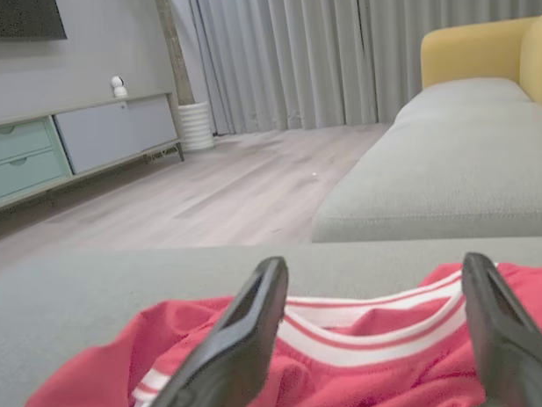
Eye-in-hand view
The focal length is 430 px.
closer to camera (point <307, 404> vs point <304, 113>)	point <307, 404>
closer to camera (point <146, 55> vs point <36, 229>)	point <36, 229>
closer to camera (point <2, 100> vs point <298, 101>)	point <2, 100>
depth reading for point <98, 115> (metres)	2.77
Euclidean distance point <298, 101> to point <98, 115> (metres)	1.90
